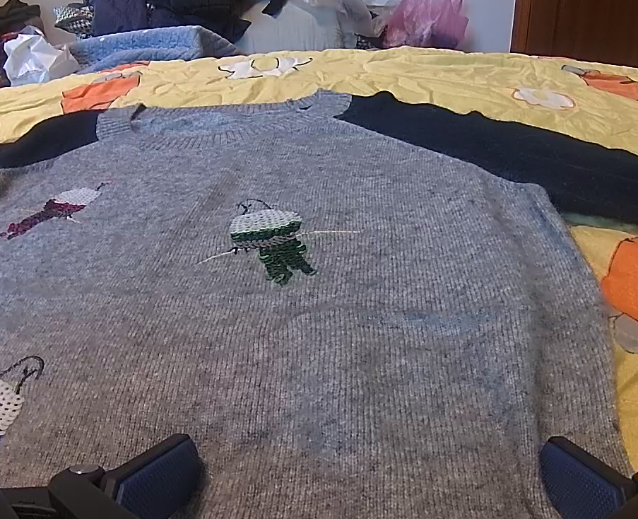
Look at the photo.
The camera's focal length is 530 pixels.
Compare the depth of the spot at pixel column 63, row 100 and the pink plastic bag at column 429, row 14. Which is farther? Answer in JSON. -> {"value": "pink plastic bag at column 429, row 14"}
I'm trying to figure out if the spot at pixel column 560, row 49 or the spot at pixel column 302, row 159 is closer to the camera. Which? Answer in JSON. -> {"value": "spot at pixel column 302, row 159"}
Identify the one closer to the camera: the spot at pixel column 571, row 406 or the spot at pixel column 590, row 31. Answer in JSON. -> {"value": "spot at pixel column 571, row 406"}
